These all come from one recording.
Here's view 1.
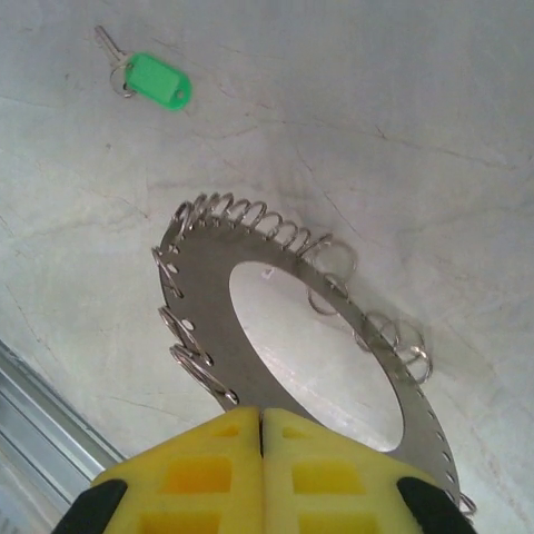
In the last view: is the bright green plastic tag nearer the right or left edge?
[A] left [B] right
A
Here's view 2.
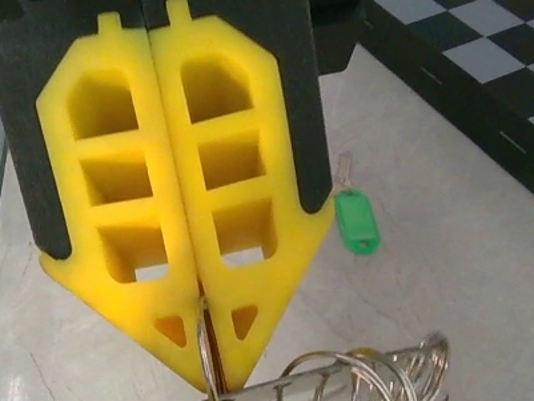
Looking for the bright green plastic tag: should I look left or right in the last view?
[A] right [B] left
A
